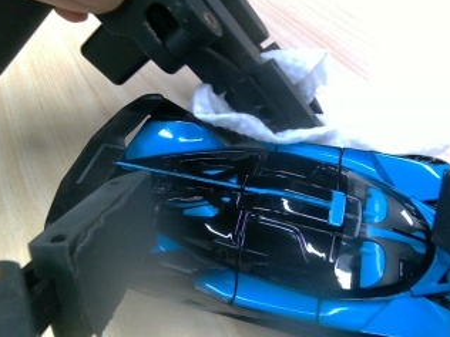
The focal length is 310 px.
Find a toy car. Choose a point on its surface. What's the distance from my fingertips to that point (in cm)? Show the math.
Where the fingertips would meet: pixel (290, 189), depth: about 11.2 cm
Toy car: pixel (294, 222), depth: about 8.8 cm
Forward = object depth - fingertip depth = 8.8 - 11.2 = -2.4 cm
Right of the fingertips: about -0.1 cm
Down from the fingertips: about 0.8 cm
Distance = sqrt(forward^2 + right^2 + down^2) = sqrt((-2.4)^2 + (-0.1)^2 + 0.8^2) = 2.5 cm
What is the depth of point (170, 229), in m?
0.095
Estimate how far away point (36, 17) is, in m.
0.113
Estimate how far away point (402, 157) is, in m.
0.112
